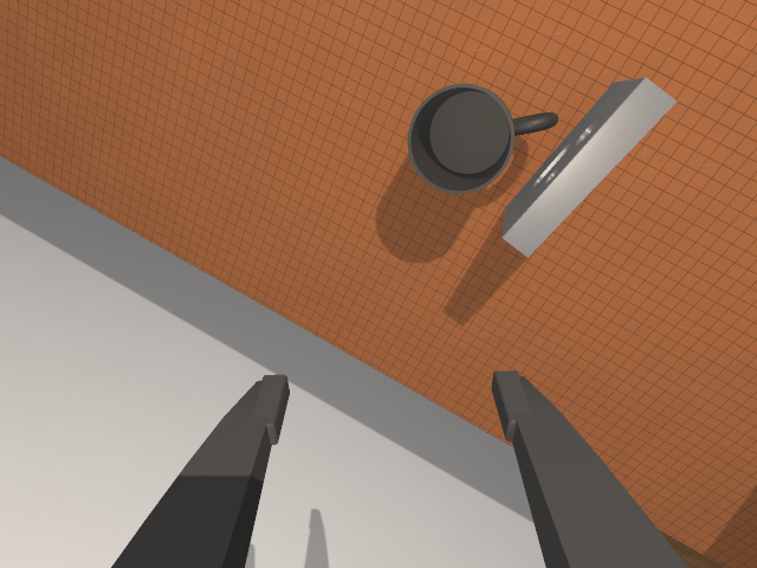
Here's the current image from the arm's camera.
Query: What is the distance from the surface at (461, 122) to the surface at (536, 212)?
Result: Approx. 11.8 centimeters
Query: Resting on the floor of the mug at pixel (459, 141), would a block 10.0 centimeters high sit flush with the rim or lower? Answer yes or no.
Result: No
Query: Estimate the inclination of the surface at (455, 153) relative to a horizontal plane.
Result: Approx. 0°
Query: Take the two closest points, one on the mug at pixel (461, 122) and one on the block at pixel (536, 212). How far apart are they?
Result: Approx. 1.7 centimeters
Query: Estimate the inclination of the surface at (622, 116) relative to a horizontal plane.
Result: Approx. 1°
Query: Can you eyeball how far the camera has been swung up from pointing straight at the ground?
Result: Approx. 27°
